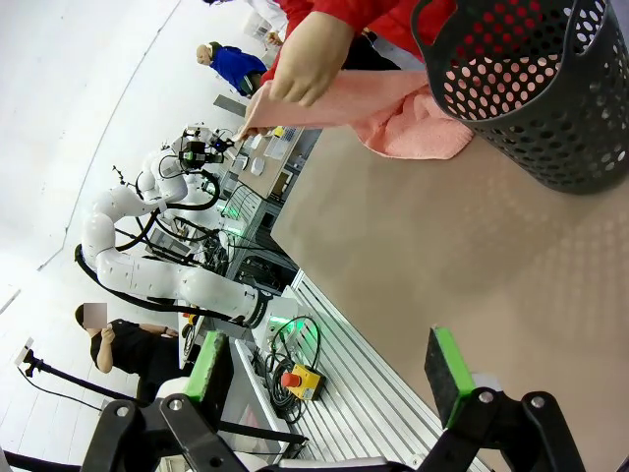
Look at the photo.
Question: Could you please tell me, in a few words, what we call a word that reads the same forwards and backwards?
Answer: A palindrome

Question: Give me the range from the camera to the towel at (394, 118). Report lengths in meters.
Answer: 0.82 metres

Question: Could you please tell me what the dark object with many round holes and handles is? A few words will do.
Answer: A laundry-style basket

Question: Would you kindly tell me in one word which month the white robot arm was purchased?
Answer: Unknown

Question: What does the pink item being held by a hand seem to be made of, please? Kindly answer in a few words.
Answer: Soft cloth fabric

